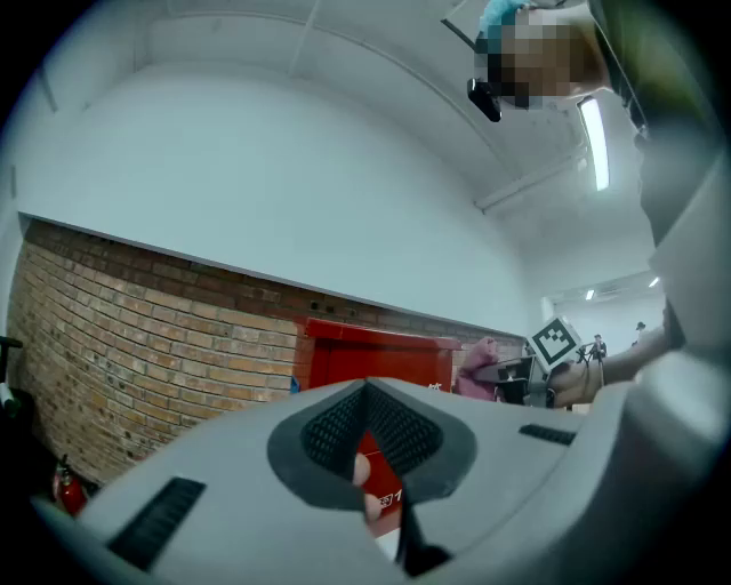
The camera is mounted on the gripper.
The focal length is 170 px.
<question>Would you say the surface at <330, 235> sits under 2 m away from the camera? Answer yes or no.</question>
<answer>Yes.</answer>
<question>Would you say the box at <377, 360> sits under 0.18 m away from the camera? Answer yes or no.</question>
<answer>No.</answer>
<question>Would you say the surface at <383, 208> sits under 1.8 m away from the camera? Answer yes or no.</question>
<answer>Yes.</answer>
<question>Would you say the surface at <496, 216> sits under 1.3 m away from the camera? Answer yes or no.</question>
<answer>No.</answer>
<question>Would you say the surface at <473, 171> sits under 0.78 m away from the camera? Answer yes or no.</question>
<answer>No.</answer>
